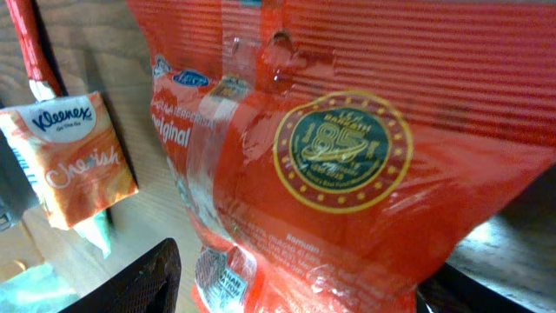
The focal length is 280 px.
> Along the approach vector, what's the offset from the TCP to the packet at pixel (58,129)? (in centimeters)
7.9 cm.
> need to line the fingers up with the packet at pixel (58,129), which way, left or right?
Left.
